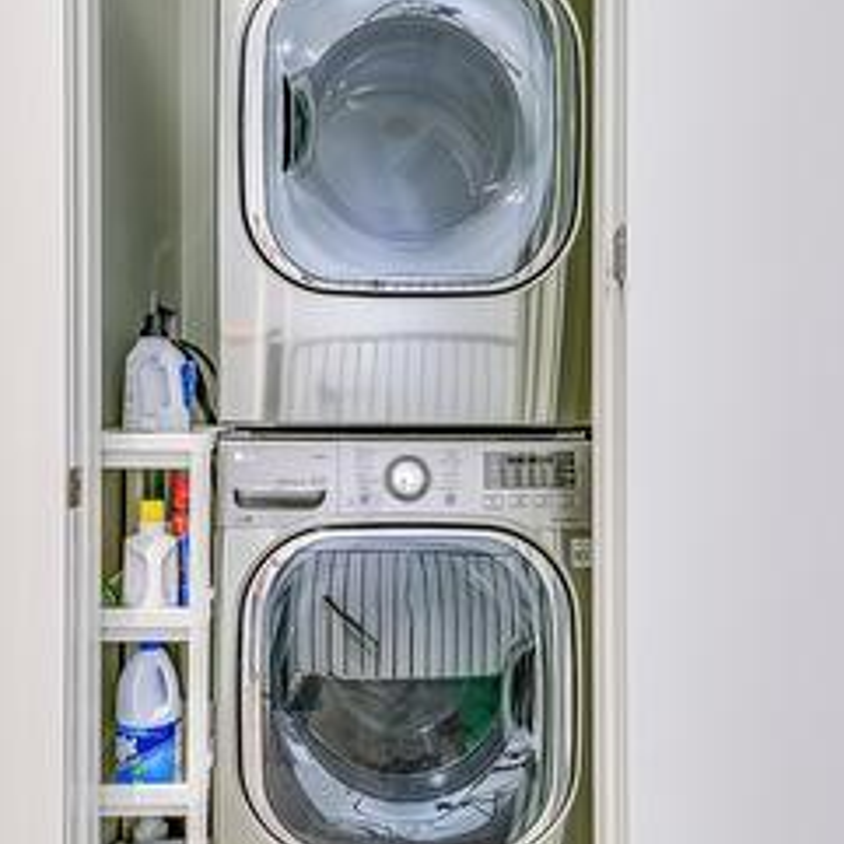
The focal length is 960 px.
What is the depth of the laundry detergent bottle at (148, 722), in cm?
158.1
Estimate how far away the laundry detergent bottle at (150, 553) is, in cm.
157.7
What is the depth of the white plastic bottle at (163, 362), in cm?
166.5
